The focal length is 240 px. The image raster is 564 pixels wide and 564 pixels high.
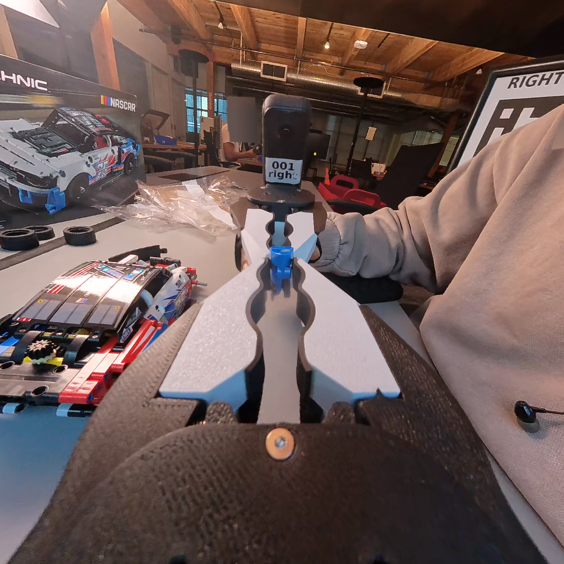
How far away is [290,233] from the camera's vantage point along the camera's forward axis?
0.211m

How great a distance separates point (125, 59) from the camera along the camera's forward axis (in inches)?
175.94

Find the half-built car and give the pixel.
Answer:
(91, 308)

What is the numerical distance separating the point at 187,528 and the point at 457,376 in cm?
27.9

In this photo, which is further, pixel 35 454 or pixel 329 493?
pixel 35 454

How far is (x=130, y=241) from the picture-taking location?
18.19 inches

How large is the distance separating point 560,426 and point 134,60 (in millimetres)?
7035

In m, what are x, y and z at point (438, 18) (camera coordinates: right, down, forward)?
(1.996, -3.367, 3.019)

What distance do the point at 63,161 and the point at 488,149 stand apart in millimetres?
726

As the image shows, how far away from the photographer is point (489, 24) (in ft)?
9.808

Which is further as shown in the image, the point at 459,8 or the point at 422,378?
the point at 459,8

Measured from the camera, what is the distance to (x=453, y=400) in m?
0.063

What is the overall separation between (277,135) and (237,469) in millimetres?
251

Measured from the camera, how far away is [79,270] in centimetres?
22.1

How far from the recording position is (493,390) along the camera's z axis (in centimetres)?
20.9

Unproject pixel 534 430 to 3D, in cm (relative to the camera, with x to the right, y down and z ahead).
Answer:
(18.9, 11.1, 17.7)

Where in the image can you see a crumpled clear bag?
(180,204)

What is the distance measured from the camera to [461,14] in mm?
2962
